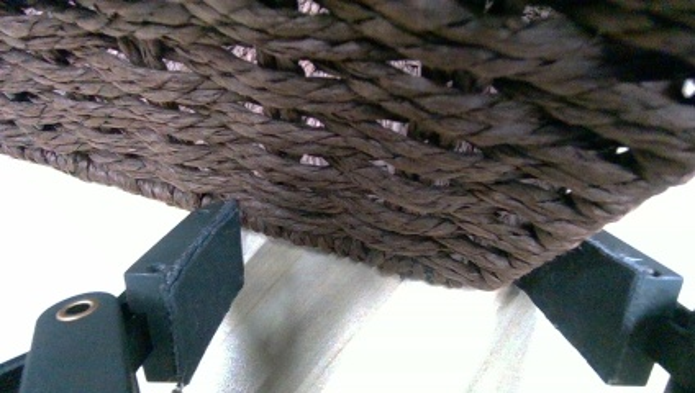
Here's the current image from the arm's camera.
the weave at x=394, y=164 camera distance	0.08 metres
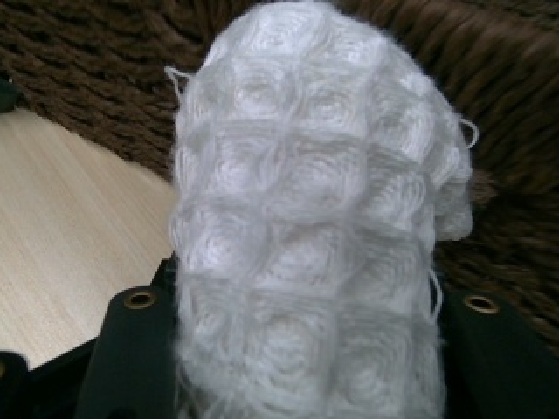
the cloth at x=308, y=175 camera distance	0.06 metres
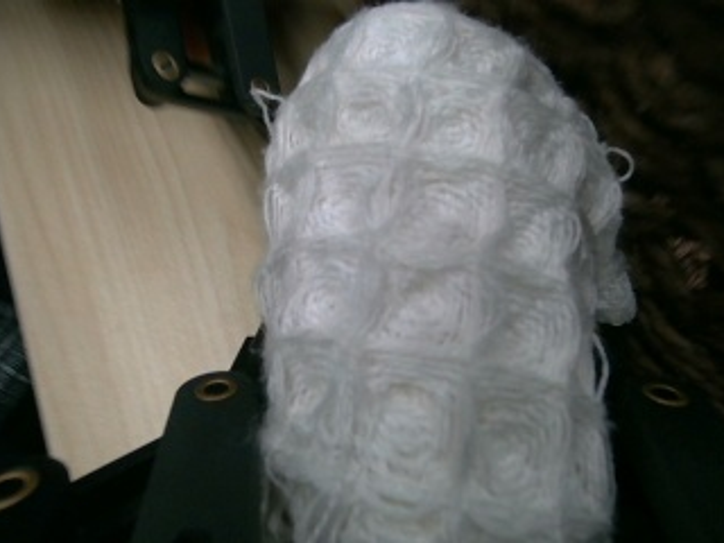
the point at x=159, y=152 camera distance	0.17 metres
